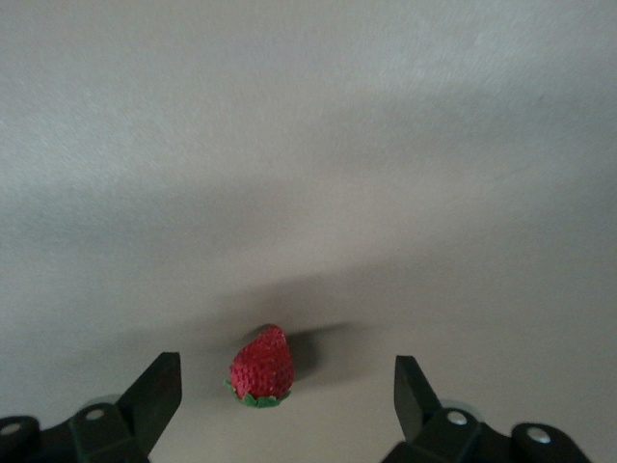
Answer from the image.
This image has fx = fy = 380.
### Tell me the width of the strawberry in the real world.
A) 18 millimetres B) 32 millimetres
B

